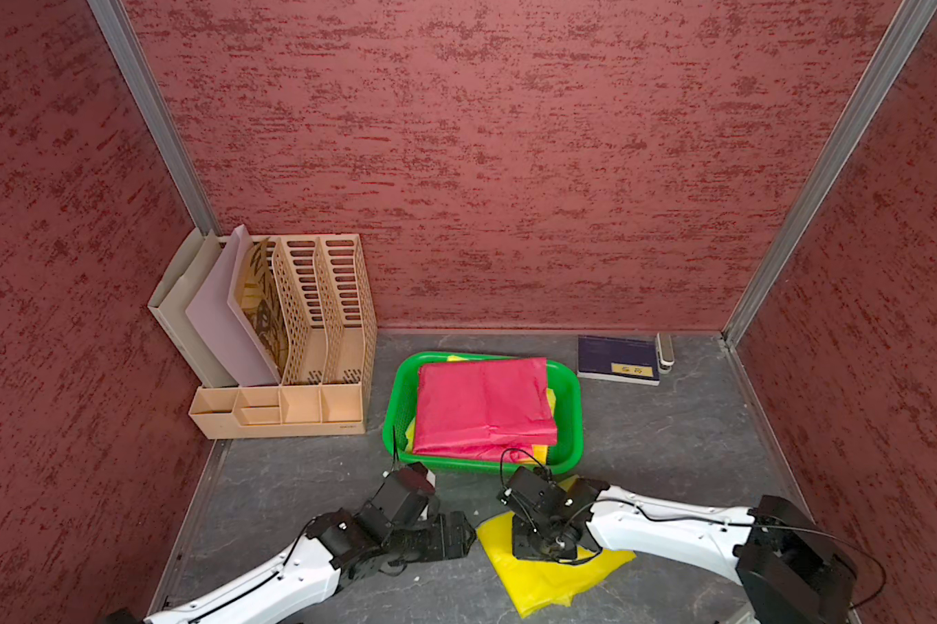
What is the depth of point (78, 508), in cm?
70.9
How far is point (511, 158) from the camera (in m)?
0.920
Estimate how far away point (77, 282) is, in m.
0.705
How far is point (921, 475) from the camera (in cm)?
74.9
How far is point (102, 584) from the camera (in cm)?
75.6
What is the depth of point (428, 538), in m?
0.721
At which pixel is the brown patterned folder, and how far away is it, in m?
(260, 296), 1.014 m
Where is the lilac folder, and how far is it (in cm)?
(217, 315), 91.9 cm
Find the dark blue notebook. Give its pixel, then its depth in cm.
(612, 360), 116.0 cm
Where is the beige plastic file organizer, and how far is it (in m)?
(322, 390), 1.005 m
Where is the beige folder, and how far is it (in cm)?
(169, 304), 85.5 cm
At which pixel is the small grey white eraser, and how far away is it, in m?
(663, 365), 1.143 m
